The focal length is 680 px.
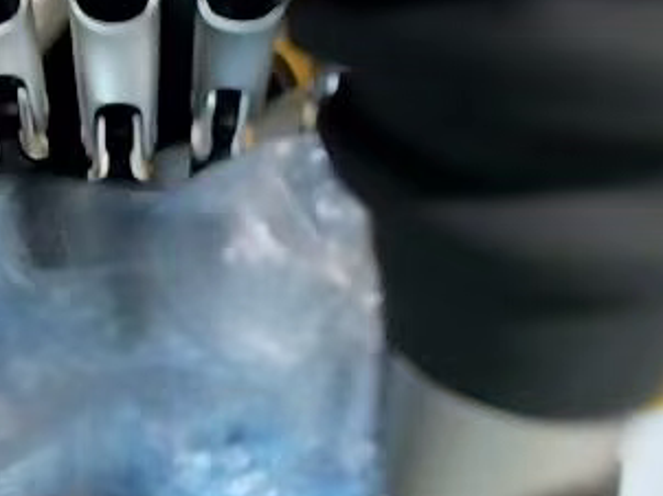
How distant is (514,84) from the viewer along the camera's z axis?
63 mm

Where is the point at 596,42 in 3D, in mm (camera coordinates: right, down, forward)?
(21, -16, 59)

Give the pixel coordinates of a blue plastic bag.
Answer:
(148,413)

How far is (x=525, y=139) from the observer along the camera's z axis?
0.069 m

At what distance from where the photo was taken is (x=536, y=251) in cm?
8.1

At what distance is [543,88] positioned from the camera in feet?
0.204

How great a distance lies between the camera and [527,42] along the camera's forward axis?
5.9cm

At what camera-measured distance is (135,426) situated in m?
0.143

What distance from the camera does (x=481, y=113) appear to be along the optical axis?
69mm

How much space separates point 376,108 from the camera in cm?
8.4
